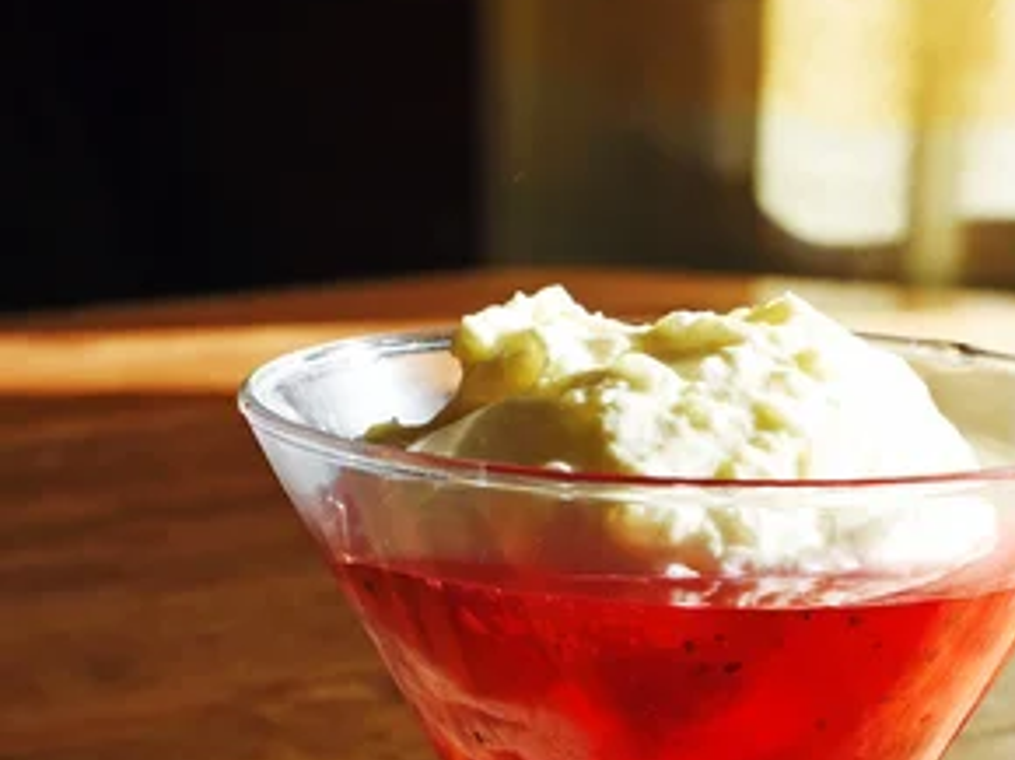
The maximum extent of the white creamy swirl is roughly 2.8 inches.
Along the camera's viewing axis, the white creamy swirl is 18.4 inches out.
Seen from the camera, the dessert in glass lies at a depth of 18.3 inches.
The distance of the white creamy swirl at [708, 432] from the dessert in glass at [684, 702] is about 1.2 inches.
